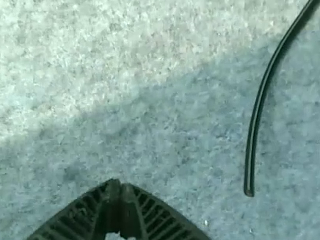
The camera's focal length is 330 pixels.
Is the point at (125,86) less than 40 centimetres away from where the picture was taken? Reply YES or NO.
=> YES.
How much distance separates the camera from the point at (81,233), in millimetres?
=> 88 millimetres.
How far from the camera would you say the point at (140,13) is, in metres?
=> 0.161 metres.
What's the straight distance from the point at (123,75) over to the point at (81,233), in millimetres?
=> 86 millimetres.
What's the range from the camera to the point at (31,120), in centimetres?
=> 15.2 centimetres.
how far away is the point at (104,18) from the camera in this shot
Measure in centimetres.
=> 16.1 centimetres.
